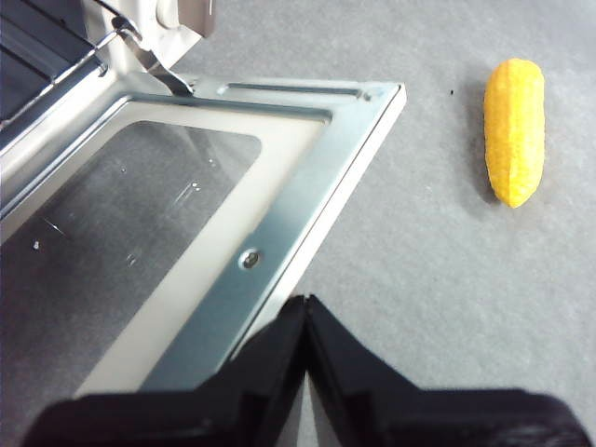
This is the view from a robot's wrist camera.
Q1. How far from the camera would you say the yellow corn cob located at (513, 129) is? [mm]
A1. 327 mm from the camera.

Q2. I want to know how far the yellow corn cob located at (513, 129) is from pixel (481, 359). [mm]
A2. approx 174 mm

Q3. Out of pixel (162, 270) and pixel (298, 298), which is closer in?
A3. Pixel (298, 298) is closest.

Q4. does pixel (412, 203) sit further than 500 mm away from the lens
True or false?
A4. False

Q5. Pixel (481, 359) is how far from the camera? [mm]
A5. Around 285 mm.

